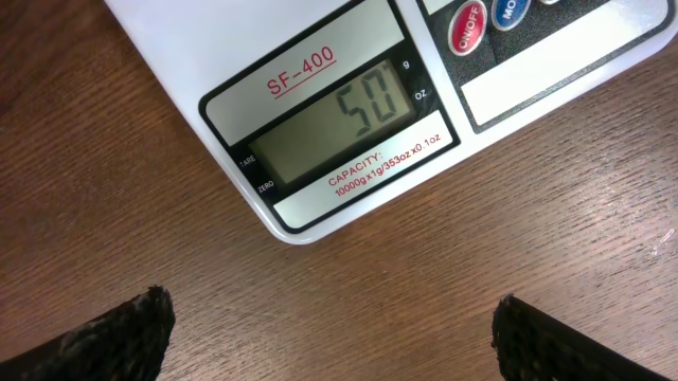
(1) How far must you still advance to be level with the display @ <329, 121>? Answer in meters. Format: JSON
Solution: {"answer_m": 0.039}
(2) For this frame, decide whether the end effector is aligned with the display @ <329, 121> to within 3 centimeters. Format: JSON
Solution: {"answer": false}
